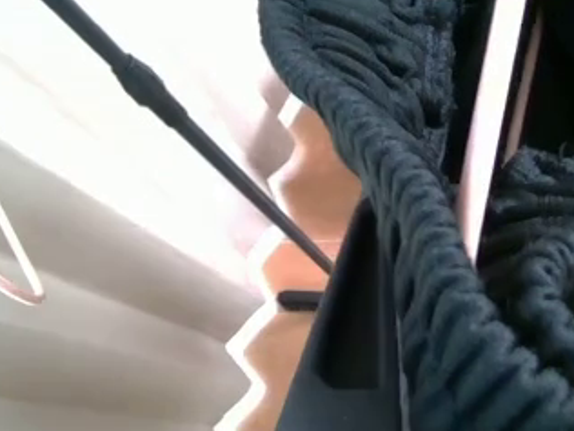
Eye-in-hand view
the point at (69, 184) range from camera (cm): 86.2
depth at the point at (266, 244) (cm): 145.5
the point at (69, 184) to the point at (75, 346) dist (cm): 22.1
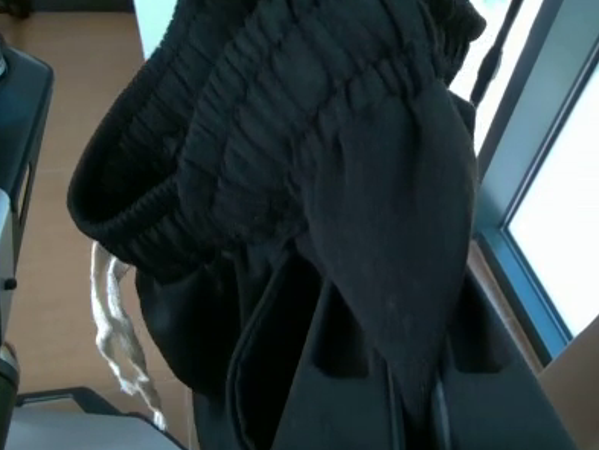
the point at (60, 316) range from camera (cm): 133.0
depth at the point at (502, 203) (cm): 150.7
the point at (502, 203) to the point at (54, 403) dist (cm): 129.3
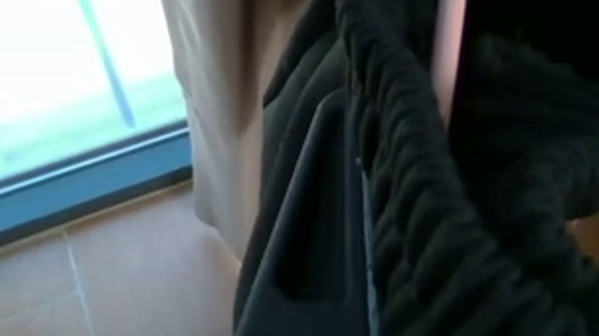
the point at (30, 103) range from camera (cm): 108.5
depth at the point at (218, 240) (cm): 127.2
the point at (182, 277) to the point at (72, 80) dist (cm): 41.3
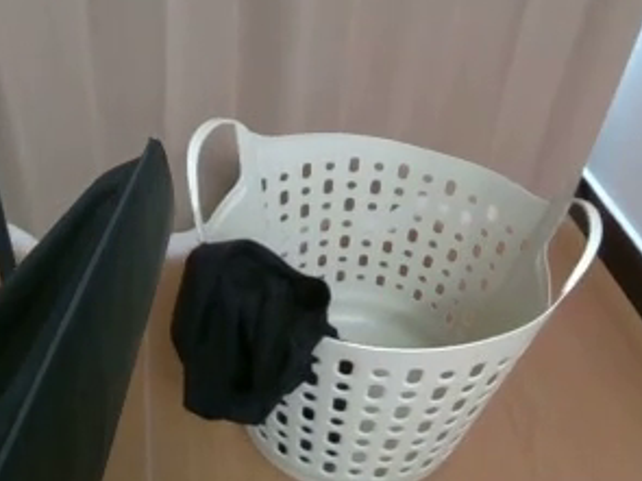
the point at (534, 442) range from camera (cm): 100.4
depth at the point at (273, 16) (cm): 101.2
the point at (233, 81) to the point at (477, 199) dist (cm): 42.5
